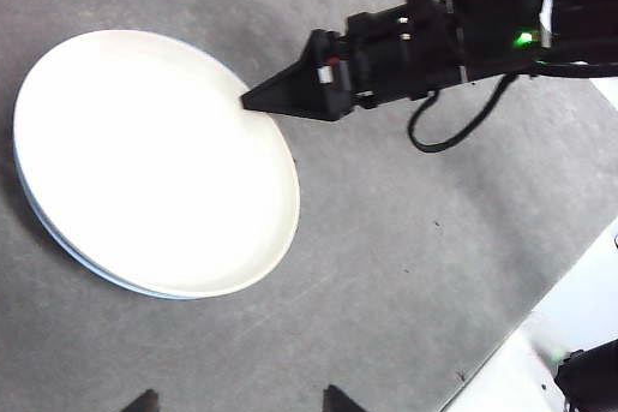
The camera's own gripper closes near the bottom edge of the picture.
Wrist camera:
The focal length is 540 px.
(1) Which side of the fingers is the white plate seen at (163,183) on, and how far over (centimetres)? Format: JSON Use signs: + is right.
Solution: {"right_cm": -6.1}
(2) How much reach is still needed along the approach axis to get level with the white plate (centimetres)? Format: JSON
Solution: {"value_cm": 30.2}
